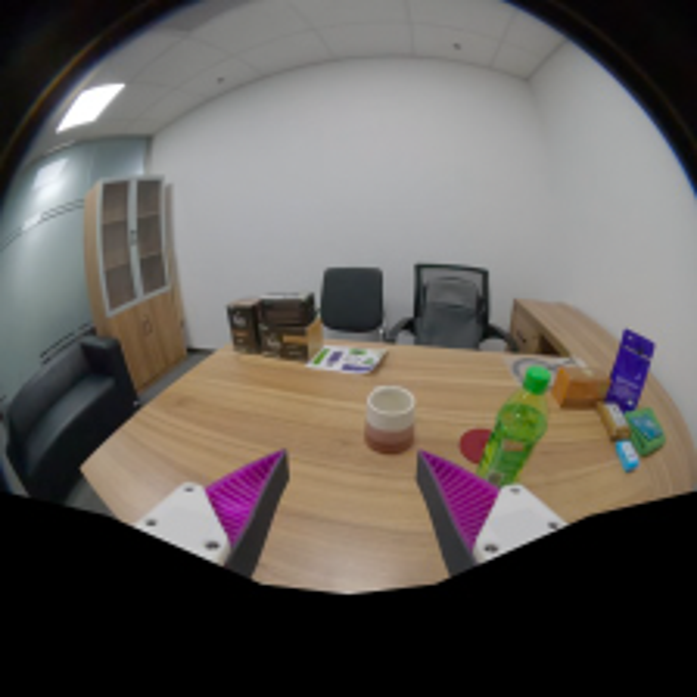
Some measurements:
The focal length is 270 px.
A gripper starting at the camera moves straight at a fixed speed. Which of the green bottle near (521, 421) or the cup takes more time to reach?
the cup

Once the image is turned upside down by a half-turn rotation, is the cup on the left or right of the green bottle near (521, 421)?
right

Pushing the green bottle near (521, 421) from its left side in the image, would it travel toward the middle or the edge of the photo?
the edge

